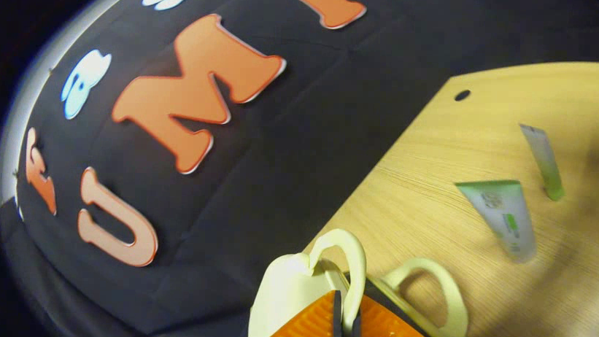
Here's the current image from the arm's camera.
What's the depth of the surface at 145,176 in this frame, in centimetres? In camera coordinates, the surface at 145,176 has a depth of 50.2 cm.
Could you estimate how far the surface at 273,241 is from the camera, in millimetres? The depth of the surface at 273,241 is 584 mm.
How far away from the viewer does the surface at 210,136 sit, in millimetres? In this image, the depth of the surface at 210,136 is roughly 511 mm.
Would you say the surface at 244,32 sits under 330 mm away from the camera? No.
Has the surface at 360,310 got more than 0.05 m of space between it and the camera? Yes.
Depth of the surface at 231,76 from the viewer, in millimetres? The surface at 231,76 lies at roughly 488 mm from the camera.
